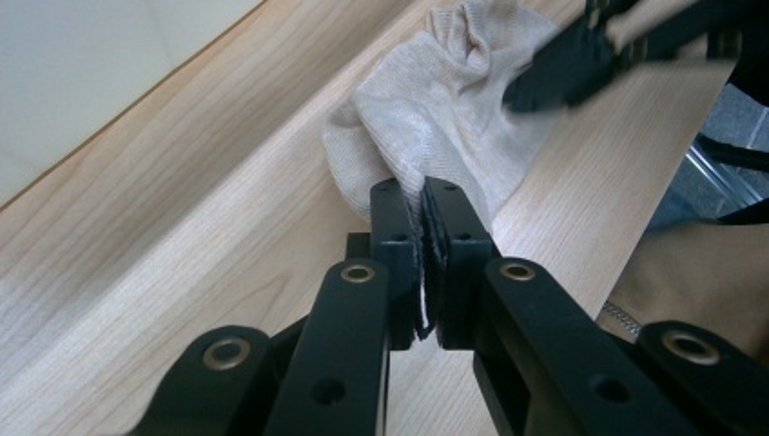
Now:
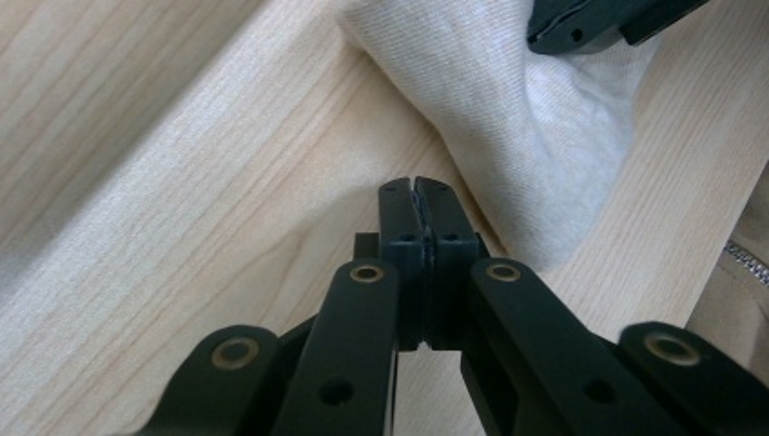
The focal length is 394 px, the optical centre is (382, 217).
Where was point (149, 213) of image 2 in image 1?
[188, 257]
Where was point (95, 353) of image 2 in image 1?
[141, 347]
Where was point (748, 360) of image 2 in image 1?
hidden
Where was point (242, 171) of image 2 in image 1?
[250, 234]
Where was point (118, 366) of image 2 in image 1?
[155, 357]
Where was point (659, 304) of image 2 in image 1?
hidden
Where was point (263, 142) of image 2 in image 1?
[266, 216]
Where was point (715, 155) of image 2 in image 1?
[591, 241]
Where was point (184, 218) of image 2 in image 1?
[210, 262]
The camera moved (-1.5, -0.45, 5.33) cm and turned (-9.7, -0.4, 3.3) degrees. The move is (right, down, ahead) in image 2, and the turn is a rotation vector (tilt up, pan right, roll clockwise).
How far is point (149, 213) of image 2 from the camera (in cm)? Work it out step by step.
In image 1: (188, 257)
Lens distortion: small
With the camera's turn undone = (188, 257) rotated by (9.7, 0.4, -3.3) degrees = (193, 201)
Shift in x = 193 - 149 = 44 px
Pixels from centre = 193 - 382 = -189 px
Depth = (focal length * move right - pixels from centre * move ahead) / shift = (394 * (-1.5) - (-189) * 5.33) / 44 = (-591 - (-1007.37)) / 44 = 416.37 / 44 = 9.5 cm
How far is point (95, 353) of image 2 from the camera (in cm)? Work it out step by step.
In image 1: (141, 347)
Lens distortion: small
With the camera's turn undone = (141, 347) rotated by (9.7, 0.4, -3.3) degrees = (160, 289)
Shift in x = 160 - 95 = 65 px
Pixels from centre = 160 - 382 = -222 px
Depth = (focal length * move right - pixels from centre * move ahead) / shift = (394 * (-1.5) - (-222) * 5.33) / 65 = (-591 - (-1183.26)) / 65 = 592.26 / 65 = 9.1 cm
